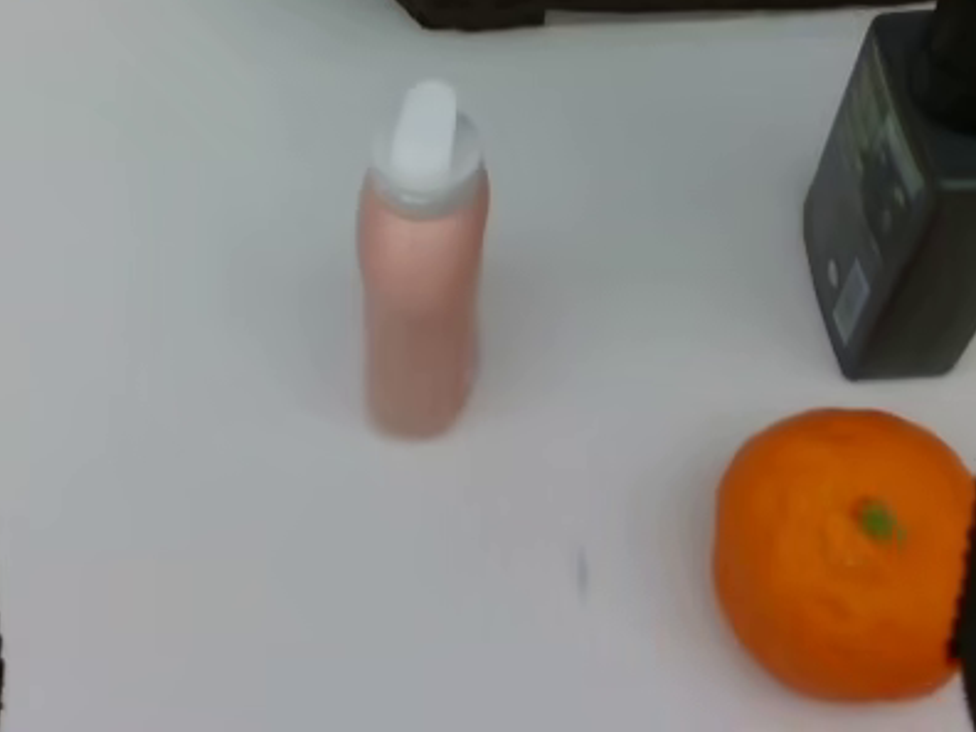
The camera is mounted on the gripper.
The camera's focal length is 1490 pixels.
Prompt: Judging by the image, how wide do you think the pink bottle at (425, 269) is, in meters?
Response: 0.031

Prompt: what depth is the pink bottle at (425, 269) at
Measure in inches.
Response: 14.0

